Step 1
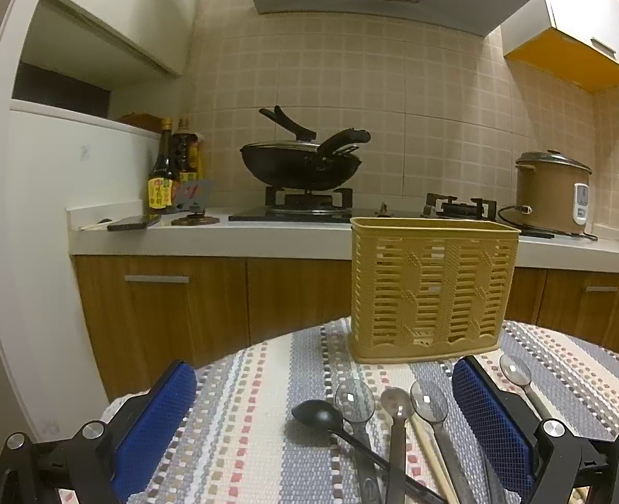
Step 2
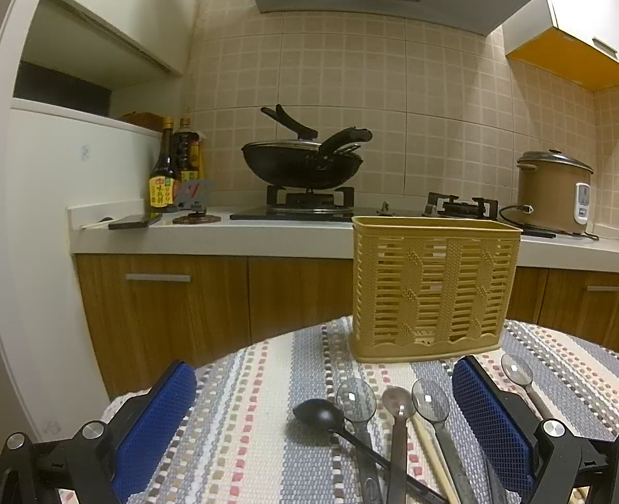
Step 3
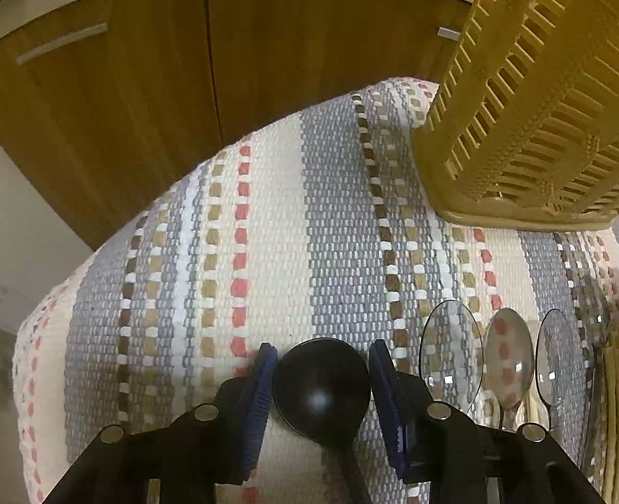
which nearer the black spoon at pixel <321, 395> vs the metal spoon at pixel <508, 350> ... the black spoon
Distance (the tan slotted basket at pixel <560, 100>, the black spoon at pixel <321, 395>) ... 0.140 m
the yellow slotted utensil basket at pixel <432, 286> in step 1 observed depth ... 0.304 m
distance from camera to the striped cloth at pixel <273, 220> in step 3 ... 0.155 m
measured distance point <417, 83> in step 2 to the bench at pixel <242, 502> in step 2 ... 1.226 m
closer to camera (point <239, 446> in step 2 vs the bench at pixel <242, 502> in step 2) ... the bench at pixel <242, 502> in step 2
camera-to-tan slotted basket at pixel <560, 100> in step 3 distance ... 0.080 m
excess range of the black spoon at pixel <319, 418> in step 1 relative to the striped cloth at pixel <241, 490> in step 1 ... 0.050 m
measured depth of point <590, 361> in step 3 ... 0.132 m
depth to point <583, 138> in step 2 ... 0.987 m
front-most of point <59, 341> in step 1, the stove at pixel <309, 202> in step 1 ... point <59, 341> in step 1
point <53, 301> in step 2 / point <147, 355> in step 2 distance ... 0.237 m
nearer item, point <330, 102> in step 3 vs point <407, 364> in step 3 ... point <407, 364> in step 3
